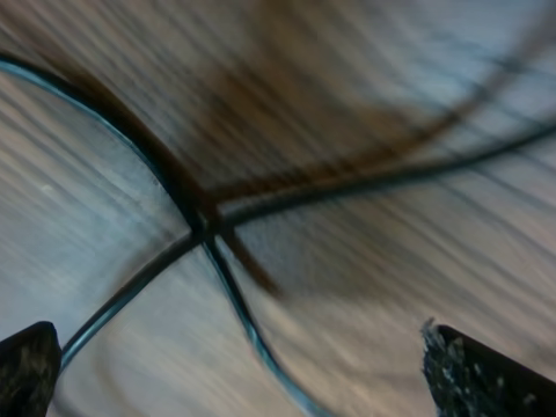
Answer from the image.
### Find the distance between the spot at pixel (38,100) and the camera.
a: 10.4 cm
b: 14.8 cm
a

### how far between the spot at pixel (266,216) and the spot at pixel (291,314)
a: 4.1 cm
b: 0.7 cm
c: 2.2 cm
d: 1.2 cm
a

### what's the real distance the spot at pixel (38,100) to the spot at pixel (197,174)
a: 2.9 cm
b: 5.1 cm
c: 9.1 cm
b

### Kindly provide the distance between the spot at pixel (432,33) and the spot at pixel (170,191).
a: 8.3 cm
b: 81.3 cm
c: 37.9 cm
d: 17.7 cm
a

### Does the spot at pixel (266,216) fall at a range of less than 7.2 cm from the camera?
a: No
b: Yes
a

### Let me know whether the spot at pixel (197,174) is farther from the camera than 20 cm.
a: Yes
b: No
b

